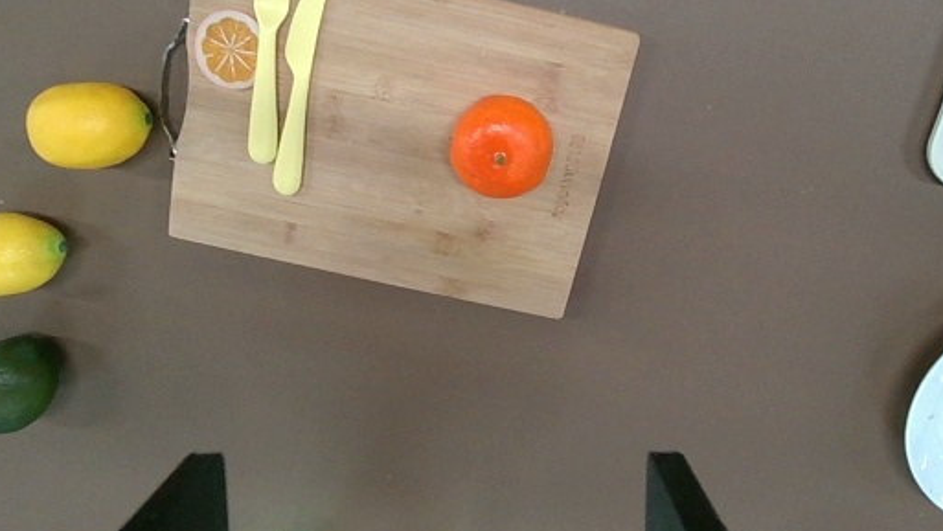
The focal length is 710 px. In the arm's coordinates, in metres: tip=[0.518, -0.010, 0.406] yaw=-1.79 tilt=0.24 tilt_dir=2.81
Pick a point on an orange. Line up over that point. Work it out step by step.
Orange: at (500, 146)
Spot straight below the gripper: (481, 128)
Gap right in the image ~ 0.013 m
Gap up in the image ~ -0.011 m
Image right, in the arm's axes = (cos(yaw), sin(yaw)) = (cos(-1.79), sin(-1.79)) = (-0.217, -0.976)
Image up, in the arm's axes = (-sin(yaw), cos(yaw)) = (0.976, -0.217)
Move = gap right * image right + gap up * image up = 0.013 * (-0.217, -0.976) + (-0.011) * (0.976, -0.217) = (-0.014, -0.010) m
Goal = tip + move = (0.518, -0.010) + (-0.014, -0.010) = (0.504, -0.020) m
Length of the move = sqrt((-0.014)**2 + (-0.010)**2) = 0.017 m
Lined up already (within 0.02 m)? 0.017 < 0.02, so yes
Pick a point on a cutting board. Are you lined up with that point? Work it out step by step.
Cutting board: at (381, 210)
Spot straight below the gripper: (481, 128)
Gap right in the image ~ -0.082 m
Gap up in the image ~ -0.078 m
Image right, in the arm's axes = (cos(yaw), sin(yaw)) = (cos(-1.79), sin(-1.79)) = (-0.217, -0.976)
Image up, in the arm's axes = (-sin(yaw), cos(yaw)) = (0.976, -0.217)
Move = gap right * image right + gap up * image up = -0.082 * (-0.217, -0.976) + (-0.078) * (0.976, -0.217) = (-0.058, 0.097) m
Goal = tip + move = (0.518, -0.010) + (-0.058, 0.097) = (0.460, 0.087) m
Length of the move = sqrt((-0.058)**2 + 0.097**2) = 0.113 m
Lined up (within 0.02 m)? 0.113 >= 0.02, so no
